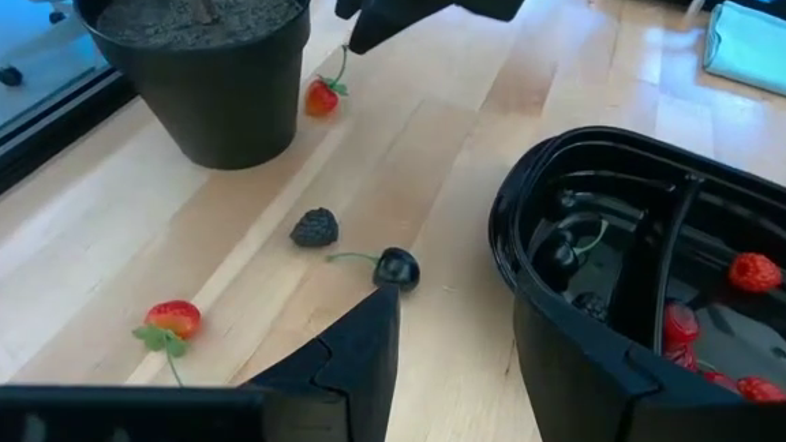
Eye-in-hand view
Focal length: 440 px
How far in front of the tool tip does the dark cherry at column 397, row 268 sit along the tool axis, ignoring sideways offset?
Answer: 12.0cm.
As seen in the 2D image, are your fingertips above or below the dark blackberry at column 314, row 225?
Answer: Below.
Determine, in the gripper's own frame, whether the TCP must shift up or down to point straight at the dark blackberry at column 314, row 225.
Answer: Down.
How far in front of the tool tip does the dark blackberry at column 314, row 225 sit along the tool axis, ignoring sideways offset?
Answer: 14.1cm.
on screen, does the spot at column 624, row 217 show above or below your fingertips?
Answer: Above.
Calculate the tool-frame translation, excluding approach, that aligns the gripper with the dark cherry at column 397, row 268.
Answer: 1.9cm to the left and 4.5cm down.
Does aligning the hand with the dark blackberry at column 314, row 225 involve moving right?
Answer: No.
